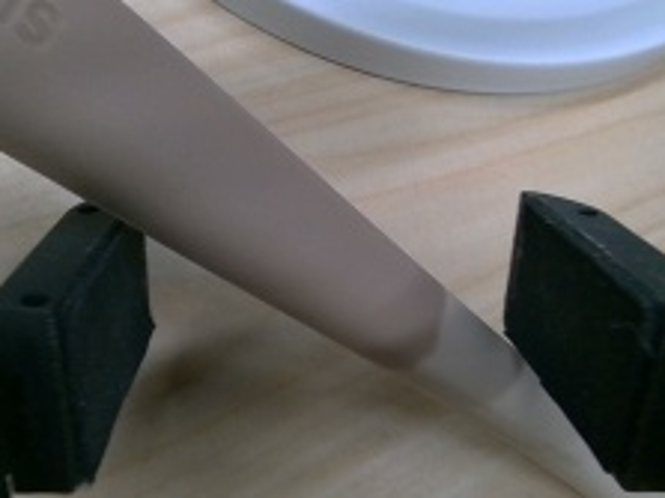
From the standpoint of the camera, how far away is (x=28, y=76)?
53mm

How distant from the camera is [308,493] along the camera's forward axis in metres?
0.115

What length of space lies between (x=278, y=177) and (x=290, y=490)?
0.068 meters

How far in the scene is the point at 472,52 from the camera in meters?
0.138

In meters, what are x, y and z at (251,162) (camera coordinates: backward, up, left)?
(-0.067, 0.009, 0.008)

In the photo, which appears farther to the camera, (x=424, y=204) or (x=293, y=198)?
(x=424, y=204)

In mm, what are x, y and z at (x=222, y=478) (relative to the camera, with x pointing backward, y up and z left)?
(-112, -40, 19)

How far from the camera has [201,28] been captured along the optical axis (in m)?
0.135

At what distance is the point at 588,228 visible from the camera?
0.297 ft

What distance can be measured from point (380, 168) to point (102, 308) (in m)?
0.075

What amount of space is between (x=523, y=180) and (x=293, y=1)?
63 millimetres

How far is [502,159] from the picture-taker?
0.145 meters

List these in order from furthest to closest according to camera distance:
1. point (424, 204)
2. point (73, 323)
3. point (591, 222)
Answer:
point (424, 204) > point (591, 222) > point (73, 323)

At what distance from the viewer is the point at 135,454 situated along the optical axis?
0.109 meters

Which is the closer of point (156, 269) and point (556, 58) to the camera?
point (156, 269)

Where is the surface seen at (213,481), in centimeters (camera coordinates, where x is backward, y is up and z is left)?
(-11.1, -4.0, 2.1)

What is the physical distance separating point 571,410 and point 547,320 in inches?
0.50

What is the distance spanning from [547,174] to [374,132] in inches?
1.60

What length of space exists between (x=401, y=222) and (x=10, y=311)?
8.5cm

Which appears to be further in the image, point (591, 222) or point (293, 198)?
point (591, 222)

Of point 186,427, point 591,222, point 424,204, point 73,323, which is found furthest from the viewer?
point 424,204

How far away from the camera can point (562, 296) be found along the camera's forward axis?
0.092 meters

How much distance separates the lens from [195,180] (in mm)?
63
